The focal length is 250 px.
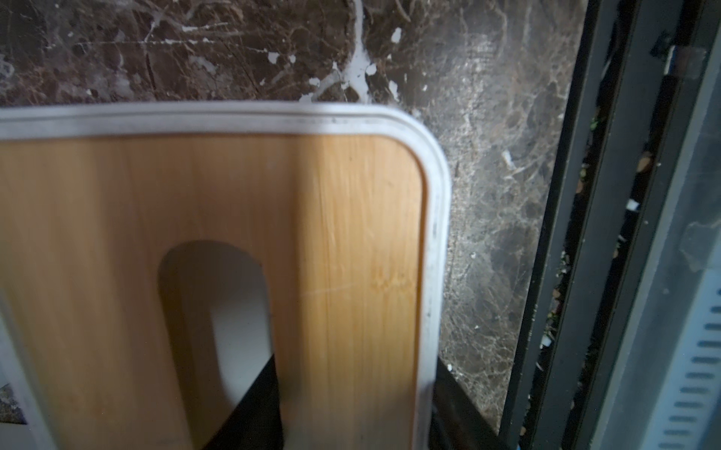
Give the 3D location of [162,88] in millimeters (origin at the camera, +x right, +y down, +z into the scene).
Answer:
(-108, -69, 143)

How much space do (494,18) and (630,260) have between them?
0.499 feet

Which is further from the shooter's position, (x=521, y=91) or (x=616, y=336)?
(x=616, y=336)

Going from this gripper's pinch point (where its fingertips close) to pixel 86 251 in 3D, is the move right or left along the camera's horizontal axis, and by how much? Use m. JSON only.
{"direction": "left", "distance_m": 0.071}

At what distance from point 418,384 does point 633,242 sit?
6.65 inches

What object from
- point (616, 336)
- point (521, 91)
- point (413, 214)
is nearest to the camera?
point (413, 214)

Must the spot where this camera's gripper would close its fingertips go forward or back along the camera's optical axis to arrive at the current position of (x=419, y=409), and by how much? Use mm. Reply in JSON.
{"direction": "back", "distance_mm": 27}

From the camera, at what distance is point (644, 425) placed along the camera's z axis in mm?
172

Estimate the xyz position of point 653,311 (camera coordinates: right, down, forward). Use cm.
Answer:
(18.2, 5.3, 15.3)

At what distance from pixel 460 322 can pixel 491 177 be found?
0.089m

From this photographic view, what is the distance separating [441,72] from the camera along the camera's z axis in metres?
0.133

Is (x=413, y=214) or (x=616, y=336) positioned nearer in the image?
(x=413, y=214)

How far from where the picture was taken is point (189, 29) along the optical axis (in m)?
0.135

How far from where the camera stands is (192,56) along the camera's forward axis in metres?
0.138

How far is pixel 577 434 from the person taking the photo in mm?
180

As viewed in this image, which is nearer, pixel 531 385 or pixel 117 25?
pixel 117 25

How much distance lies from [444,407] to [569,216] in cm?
14.1

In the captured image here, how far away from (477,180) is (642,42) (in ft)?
0.320

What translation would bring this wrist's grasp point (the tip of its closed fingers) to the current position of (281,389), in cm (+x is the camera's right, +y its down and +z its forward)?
(-2.0, -0.8, -2.8)

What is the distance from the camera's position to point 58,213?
0.210ft

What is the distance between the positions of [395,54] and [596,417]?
25.8 centimetres

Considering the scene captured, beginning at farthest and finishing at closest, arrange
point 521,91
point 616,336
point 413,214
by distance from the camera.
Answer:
point 616,336, point 521,91, point 413,214

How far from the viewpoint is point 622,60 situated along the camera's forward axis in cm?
12.8

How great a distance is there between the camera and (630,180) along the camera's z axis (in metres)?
0.140

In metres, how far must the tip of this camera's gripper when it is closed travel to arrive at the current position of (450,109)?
0.125

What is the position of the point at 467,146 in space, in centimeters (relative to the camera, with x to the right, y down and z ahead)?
(6.3, -3.7, 14.1)

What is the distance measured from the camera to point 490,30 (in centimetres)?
12.8
